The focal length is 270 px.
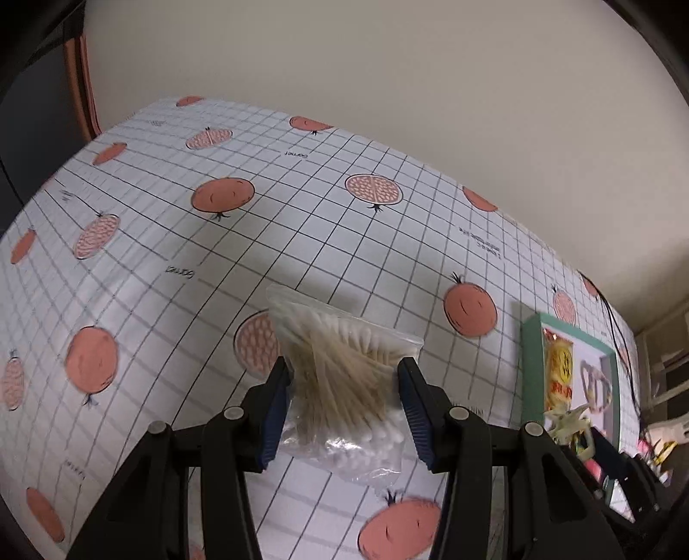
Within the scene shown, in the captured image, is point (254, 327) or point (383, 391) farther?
point (254, 327)

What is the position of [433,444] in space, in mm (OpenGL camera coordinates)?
(27, -45, -68)

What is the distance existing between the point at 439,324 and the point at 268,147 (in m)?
0.306

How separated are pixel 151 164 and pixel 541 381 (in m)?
0.529

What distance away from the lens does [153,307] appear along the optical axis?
18.1 cm

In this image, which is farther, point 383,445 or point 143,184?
point 143,184

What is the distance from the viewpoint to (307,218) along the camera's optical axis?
25.8cm

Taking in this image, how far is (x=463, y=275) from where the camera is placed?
26.6 centimetres

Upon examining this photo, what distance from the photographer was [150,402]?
0.147m

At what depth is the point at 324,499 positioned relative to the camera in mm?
144

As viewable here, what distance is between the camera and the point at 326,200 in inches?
10.86

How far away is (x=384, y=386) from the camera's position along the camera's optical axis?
10.7cm

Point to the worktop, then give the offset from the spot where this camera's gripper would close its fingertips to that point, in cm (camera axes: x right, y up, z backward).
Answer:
(301, 241), offset (-3.8, 8.6, -11.2)

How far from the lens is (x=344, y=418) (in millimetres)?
95

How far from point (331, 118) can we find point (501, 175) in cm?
28.9

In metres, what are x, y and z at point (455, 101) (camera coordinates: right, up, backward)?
(0.167, 0.290, -0.287)

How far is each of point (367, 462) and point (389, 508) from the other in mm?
101

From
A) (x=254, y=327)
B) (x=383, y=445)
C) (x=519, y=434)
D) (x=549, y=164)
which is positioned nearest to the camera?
(x=519, y=434)
